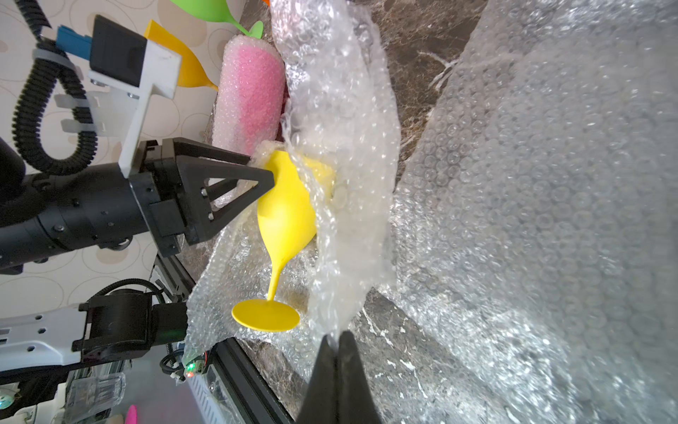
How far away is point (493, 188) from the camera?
183 millimetres

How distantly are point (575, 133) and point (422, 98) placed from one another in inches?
4.98

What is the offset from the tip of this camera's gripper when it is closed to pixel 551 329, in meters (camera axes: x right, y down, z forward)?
(0.131, 0.017, 0.051)

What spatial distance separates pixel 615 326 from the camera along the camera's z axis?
12.9 cm

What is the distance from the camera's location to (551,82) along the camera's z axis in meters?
0.18

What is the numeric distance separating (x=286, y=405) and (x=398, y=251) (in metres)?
0.22

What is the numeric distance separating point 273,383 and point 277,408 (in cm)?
2.5

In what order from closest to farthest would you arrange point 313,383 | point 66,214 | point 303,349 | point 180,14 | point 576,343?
point 313,383 < point 576,343 < point 66,214 < point 303,349 < point 180,14

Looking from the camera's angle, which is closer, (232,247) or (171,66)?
(171,66)

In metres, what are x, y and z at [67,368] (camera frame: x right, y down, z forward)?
(-0.369, 0.201, 0.324)

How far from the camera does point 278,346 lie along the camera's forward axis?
30.4 cm

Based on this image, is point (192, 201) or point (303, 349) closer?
point (192, 201)

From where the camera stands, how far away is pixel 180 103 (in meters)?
0.61

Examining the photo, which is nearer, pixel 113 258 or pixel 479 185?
pixel 479 185

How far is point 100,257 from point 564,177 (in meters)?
0.84

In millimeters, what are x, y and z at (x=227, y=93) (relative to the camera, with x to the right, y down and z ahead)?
(-159, -159, 344)

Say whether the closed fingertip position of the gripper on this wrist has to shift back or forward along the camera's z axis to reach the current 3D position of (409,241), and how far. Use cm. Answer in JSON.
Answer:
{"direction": "forward", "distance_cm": 12.3}

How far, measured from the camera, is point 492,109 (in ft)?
0.65

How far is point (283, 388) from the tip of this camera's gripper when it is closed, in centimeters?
25.3

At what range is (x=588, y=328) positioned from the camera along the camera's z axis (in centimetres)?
13.6

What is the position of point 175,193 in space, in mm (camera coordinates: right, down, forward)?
(-129, -13, 189)

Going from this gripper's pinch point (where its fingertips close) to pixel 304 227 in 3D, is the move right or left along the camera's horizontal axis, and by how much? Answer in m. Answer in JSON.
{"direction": "left", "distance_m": 0.034}

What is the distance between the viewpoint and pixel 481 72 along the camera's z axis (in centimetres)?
21.2

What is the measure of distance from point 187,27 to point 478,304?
0.79 metres

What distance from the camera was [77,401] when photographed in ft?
1.89

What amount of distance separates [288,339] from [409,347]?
0.16m

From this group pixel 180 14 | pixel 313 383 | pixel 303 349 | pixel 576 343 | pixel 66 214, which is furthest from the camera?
pixel 180 14
